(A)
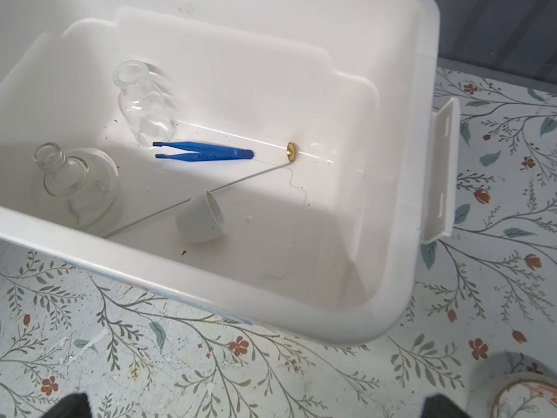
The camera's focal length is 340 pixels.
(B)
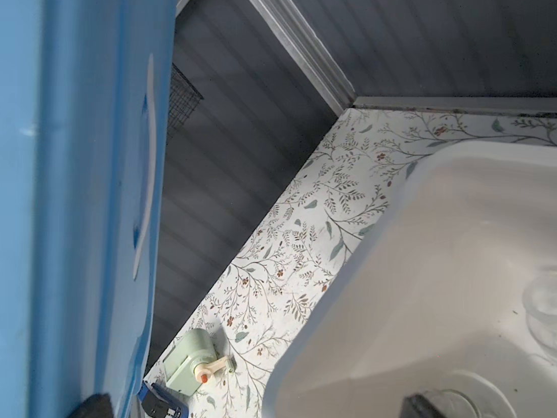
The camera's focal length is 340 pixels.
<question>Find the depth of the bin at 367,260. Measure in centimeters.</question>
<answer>25.1 cm.</answer>
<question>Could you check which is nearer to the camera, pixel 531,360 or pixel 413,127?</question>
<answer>Pixel 531,360.</answer>
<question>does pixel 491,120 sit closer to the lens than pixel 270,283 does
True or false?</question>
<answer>True.</answer>
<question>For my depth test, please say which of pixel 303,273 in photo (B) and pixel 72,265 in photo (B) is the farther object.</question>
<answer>Pixel 303,273 in photo (B).</answer>
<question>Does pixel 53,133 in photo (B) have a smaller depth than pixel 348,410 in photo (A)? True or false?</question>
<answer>True.</answer>
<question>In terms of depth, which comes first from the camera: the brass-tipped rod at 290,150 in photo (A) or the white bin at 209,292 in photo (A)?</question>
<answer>The white bin.</answer>
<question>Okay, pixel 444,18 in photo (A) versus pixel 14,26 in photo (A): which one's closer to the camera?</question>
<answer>Pixel 14,26 in photo (A).</answer>
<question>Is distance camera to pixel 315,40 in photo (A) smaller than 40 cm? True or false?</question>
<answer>True.</answer>
